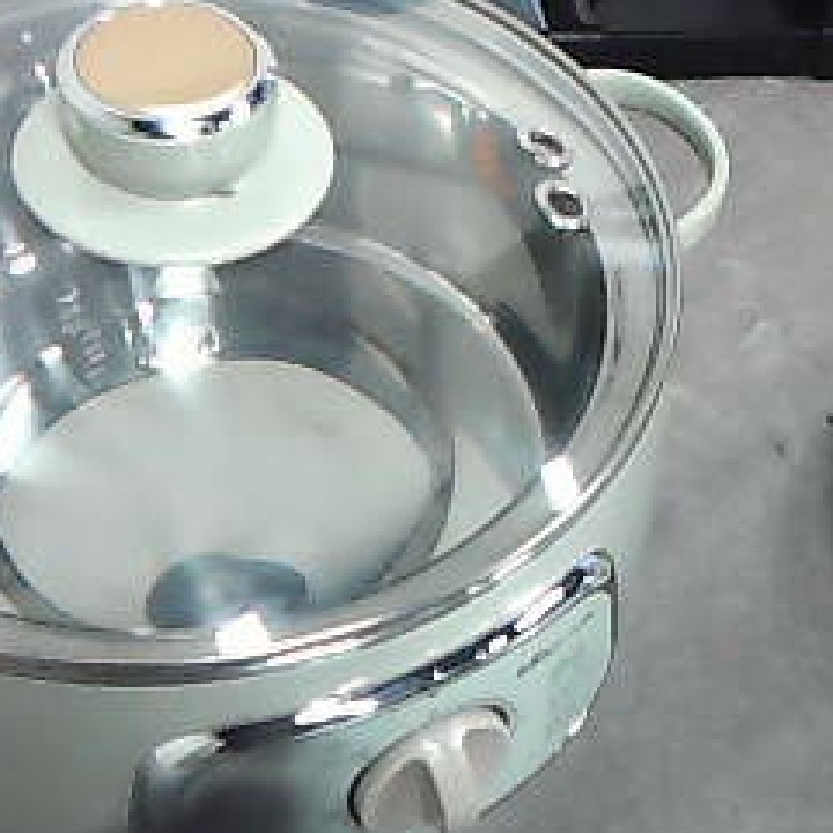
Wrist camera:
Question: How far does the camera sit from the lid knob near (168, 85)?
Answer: 34.3cm

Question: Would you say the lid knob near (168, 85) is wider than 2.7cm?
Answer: yes

